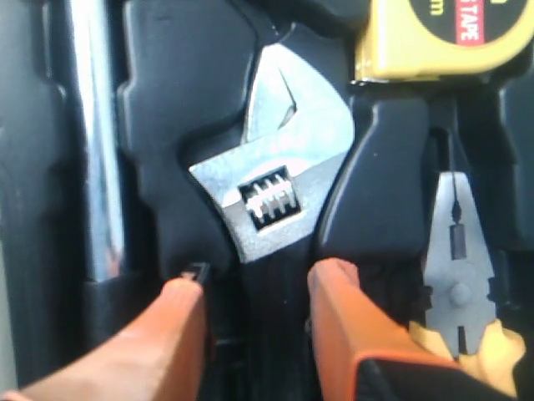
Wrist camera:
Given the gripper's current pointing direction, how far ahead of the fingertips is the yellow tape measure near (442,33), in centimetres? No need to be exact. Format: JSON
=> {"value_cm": 2}
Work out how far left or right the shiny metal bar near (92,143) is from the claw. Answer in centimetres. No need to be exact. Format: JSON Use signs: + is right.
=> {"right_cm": -4}
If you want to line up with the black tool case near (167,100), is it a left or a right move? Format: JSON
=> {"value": "left"}
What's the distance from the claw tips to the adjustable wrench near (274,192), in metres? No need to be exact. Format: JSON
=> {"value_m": 0.03}
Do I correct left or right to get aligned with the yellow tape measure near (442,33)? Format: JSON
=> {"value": "right"}
